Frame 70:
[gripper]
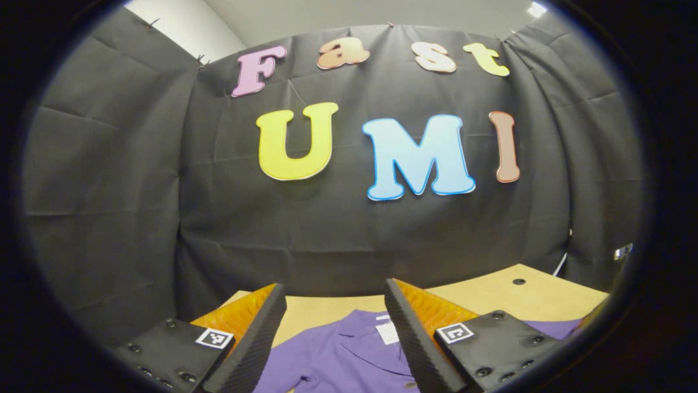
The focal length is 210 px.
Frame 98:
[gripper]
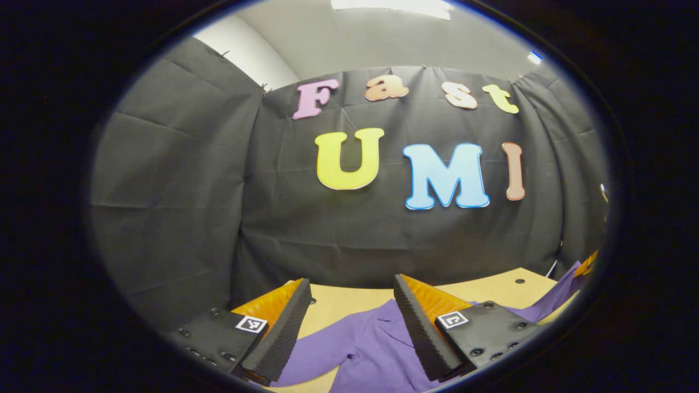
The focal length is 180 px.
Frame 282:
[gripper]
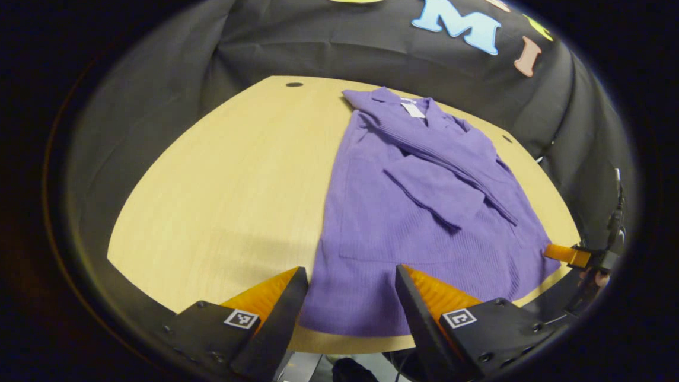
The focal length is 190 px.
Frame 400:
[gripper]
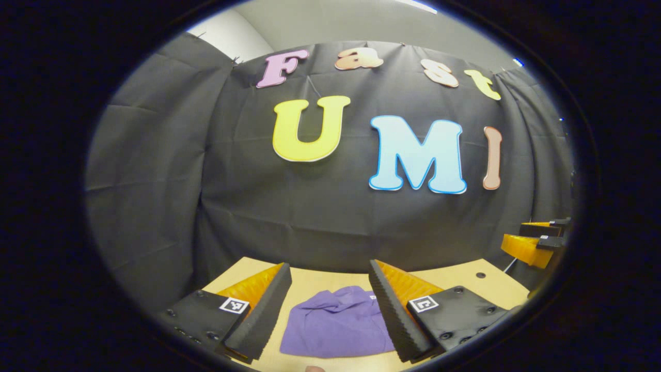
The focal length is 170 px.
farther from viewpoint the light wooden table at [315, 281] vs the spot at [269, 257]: the spot at [269, 257]
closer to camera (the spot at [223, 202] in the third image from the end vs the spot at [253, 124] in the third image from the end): the spot at [223, 202] in the third image from the end
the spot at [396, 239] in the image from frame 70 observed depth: 71.9 cm
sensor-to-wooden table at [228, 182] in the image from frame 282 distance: 22.2 cm
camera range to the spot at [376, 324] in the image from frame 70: 48.2 cm
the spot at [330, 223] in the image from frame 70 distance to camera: 76.1 cm
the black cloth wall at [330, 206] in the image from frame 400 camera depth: 64.7 cm
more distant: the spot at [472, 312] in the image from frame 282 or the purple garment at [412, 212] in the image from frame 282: the purple garment at [412, 212] in the image from frame 282
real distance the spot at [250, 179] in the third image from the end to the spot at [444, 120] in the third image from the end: 128.4 cm
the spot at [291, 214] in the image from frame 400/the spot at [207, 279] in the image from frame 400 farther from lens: the spot at [207, 279] in the image from frame 400
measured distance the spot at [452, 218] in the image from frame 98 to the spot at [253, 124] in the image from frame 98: 159.0 cm
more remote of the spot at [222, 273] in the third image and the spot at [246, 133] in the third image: the spot at [246, 133] in the third image
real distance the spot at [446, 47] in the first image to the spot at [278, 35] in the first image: 319.0 cm
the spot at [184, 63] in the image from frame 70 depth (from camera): 87.0 cm
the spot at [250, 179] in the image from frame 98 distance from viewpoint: 107.0 cm
